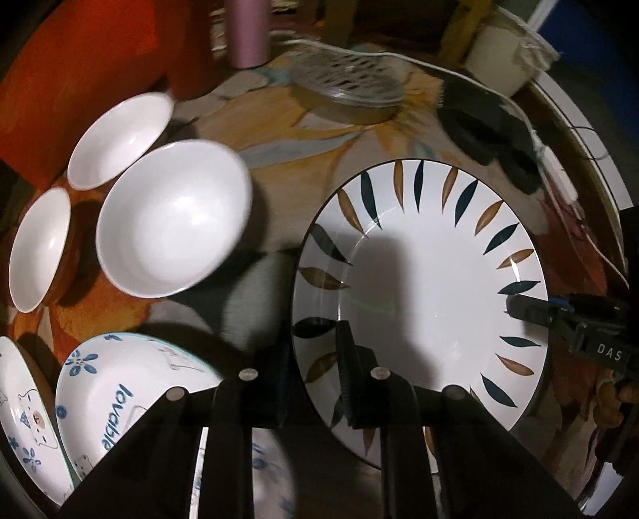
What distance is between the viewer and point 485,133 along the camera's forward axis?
0.803 ft

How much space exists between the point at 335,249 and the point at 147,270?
0.127 meters

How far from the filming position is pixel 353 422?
0.064m

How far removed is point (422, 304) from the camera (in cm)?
15.4

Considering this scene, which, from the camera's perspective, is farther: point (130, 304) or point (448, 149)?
point (448, 149)

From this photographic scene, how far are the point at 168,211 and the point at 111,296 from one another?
8.5cm

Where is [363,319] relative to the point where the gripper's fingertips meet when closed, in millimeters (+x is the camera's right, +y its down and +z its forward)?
(27, -3, 9)

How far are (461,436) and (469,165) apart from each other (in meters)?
0.306

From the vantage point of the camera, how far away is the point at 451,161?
0.242 metres

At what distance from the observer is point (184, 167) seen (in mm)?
147

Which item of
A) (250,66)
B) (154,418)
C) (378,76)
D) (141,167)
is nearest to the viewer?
(154,418)

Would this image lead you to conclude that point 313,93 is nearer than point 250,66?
Yes

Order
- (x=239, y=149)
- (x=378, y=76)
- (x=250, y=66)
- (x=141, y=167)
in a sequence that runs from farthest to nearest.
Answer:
(x=250, y=66) → (x=378, y=76) → (x=239, y=149) → (x=141, y=167)

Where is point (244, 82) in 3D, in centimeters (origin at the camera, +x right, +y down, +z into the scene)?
(-9.3, -23.4, 23.7)

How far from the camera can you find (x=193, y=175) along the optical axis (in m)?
0.151

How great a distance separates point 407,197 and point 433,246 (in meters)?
0.040

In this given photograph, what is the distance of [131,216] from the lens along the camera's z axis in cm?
13.7

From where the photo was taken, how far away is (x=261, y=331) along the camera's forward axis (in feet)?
0.519

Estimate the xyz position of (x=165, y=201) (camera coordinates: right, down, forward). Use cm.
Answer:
(-11.4, -4.8, 15.3)

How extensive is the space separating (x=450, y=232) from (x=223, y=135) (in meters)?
0.222

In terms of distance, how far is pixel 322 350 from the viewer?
0.116 meters

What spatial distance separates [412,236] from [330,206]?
0.224 ft

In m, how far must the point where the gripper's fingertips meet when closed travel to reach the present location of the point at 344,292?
0.026

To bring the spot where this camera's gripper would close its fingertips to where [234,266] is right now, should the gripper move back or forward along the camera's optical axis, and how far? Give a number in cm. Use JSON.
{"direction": "forward", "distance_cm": 3.8}

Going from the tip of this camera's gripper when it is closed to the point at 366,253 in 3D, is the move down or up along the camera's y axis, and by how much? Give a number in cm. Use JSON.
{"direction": "up", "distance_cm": 4.2}

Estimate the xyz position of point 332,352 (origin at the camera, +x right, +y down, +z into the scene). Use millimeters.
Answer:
(7, 45, 120)

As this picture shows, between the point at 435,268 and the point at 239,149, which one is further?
the point at 239,149
